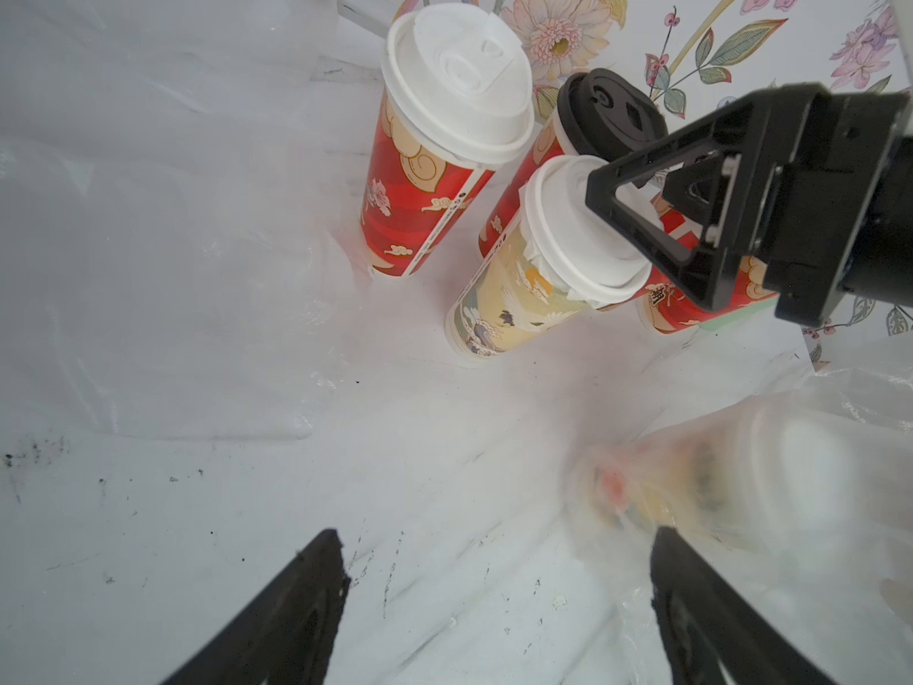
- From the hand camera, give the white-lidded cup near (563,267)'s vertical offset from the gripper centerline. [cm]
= up: 2.7
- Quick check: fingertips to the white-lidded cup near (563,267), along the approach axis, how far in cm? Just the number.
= 12.8
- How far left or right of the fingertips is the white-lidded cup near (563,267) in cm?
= right: 3.3
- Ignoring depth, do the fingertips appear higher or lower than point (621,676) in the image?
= higher
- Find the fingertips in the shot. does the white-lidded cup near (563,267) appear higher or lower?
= higher
